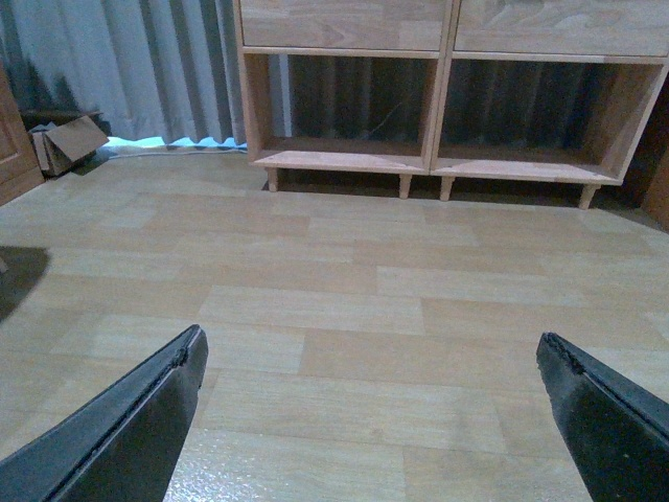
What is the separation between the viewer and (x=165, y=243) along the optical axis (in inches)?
44.91

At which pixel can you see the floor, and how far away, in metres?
(345, 272), 1.033 metres

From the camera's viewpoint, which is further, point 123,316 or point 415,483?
point 123,316

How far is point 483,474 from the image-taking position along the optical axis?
606 millimetres

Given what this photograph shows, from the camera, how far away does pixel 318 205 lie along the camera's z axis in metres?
1.370

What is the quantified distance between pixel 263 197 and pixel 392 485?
40.69 inches

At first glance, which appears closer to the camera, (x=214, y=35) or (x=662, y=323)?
(x=662, y=323)

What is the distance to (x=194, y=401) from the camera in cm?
9.5

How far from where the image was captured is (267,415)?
0.683 metres

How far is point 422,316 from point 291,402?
13.72 inches

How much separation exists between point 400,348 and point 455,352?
10.6cm

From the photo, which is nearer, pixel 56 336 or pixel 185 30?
pixel 56 336

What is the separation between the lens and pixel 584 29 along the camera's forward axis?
3.688 ft

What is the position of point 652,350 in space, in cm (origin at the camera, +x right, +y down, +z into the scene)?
(63.7, 18.9, 82.6)

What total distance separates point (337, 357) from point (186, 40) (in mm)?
1461

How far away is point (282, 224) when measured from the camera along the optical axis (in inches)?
49.09

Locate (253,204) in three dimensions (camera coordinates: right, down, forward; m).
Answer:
(-0.265, -0.170, 1.367)

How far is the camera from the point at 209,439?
2.112 ft
